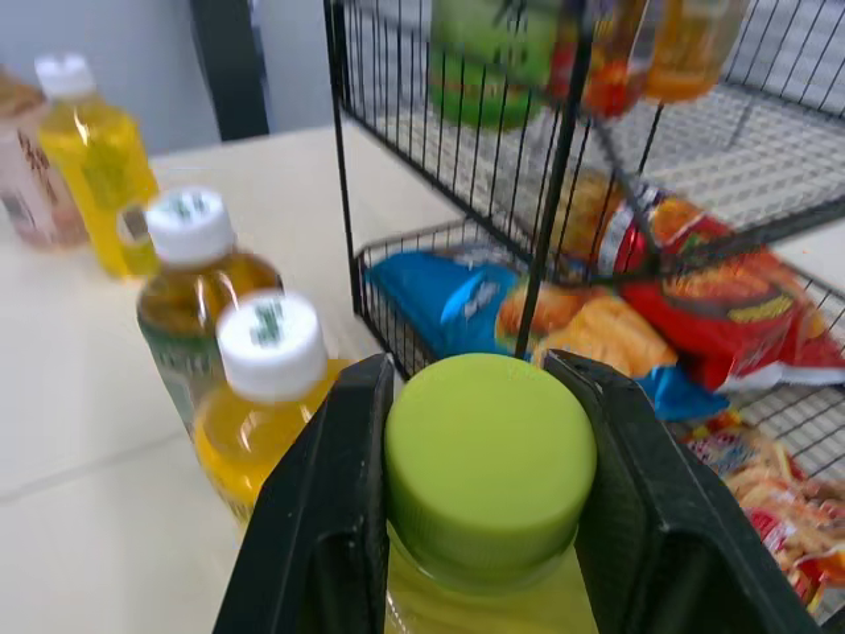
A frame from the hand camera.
In reality, the green cap is 28 millimeters wide.
